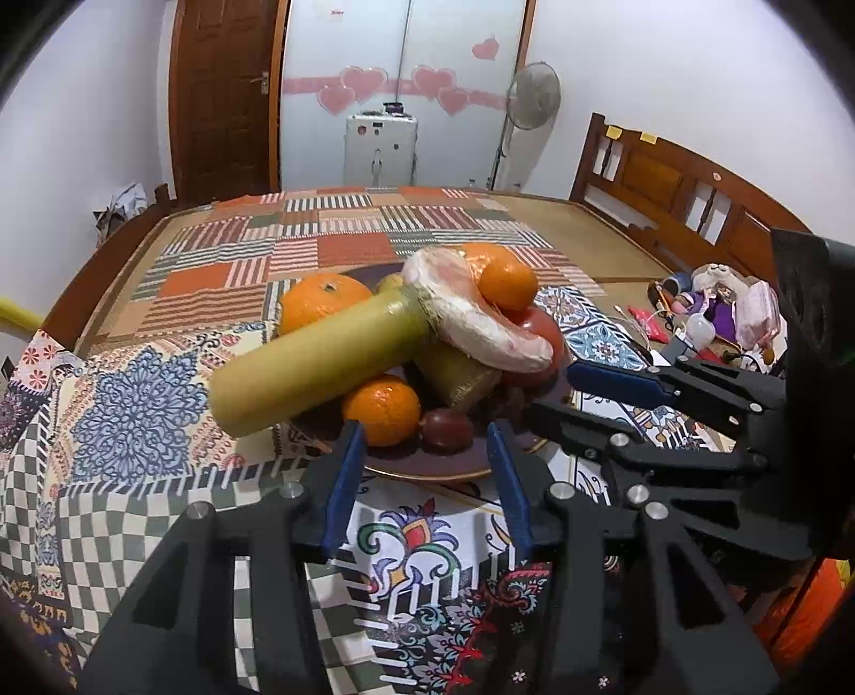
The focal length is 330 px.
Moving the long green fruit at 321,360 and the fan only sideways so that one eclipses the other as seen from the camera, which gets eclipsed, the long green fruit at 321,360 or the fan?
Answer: The fan
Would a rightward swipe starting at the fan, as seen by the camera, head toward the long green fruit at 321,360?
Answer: No
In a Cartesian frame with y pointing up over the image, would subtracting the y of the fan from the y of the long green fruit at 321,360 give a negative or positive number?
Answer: Negative
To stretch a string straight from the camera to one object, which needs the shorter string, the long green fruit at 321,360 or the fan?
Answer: The long green fruit
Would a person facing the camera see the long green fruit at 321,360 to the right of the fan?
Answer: Yes
